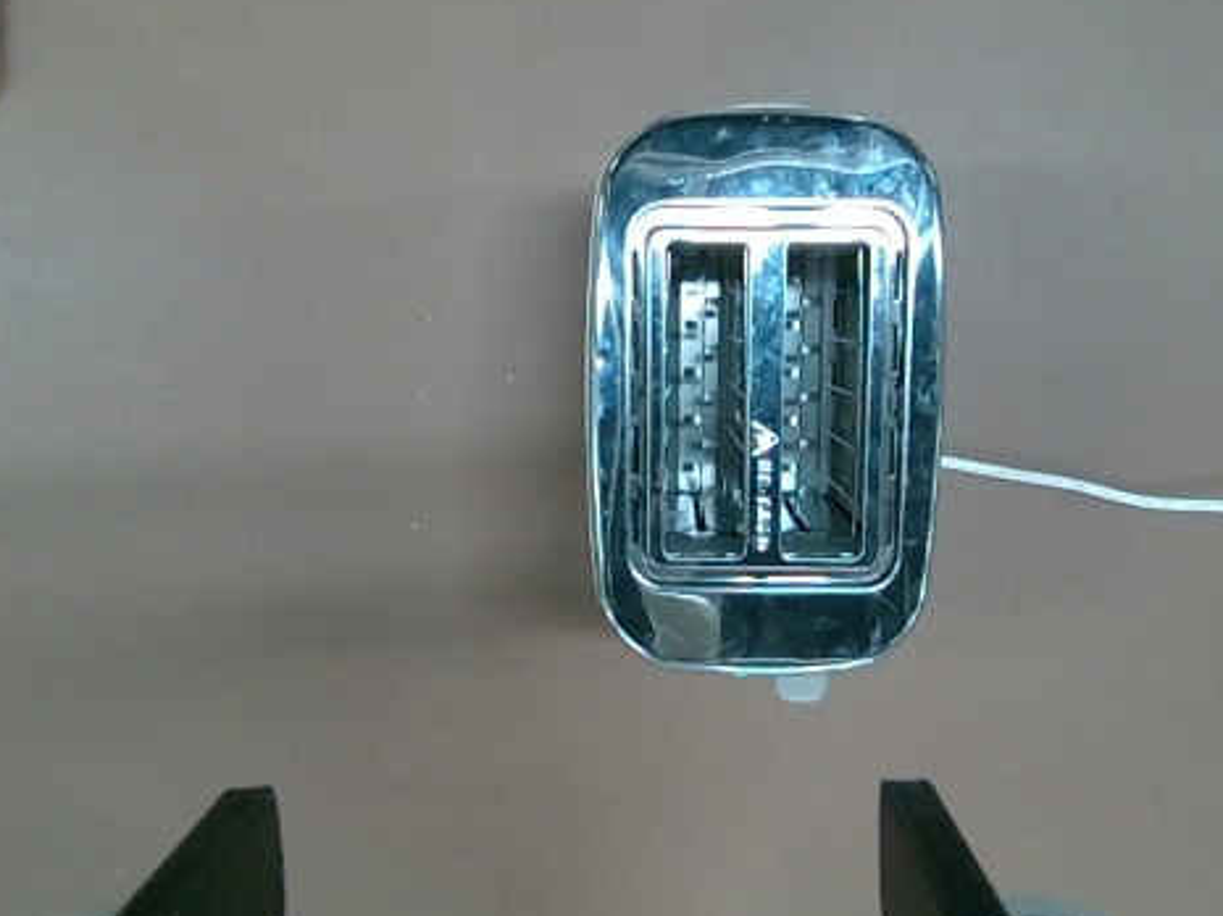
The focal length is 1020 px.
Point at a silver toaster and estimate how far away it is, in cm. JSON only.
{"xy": [766, 319], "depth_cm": 44.0}
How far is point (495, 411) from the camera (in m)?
0.626
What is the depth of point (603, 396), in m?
0.445
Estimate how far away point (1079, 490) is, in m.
0.624
